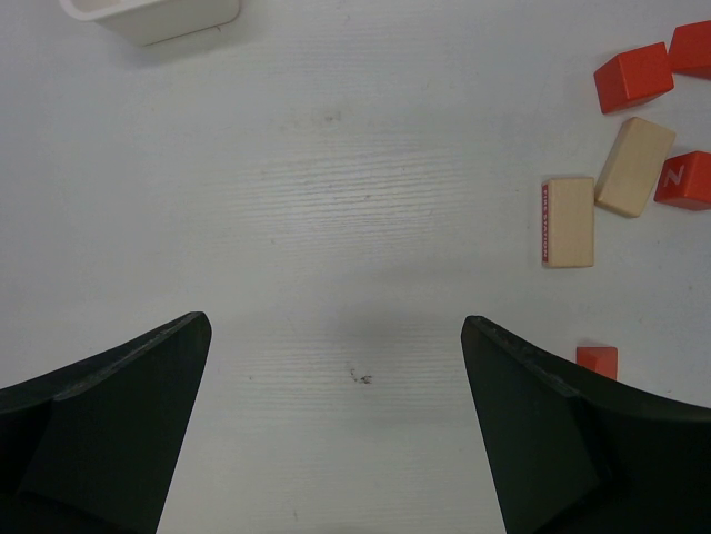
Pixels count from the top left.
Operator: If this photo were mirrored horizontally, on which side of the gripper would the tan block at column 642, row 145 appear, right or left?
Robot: Left.
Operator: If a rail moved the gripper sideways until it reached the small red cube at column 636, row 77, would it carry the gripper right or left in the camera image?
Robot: Right.
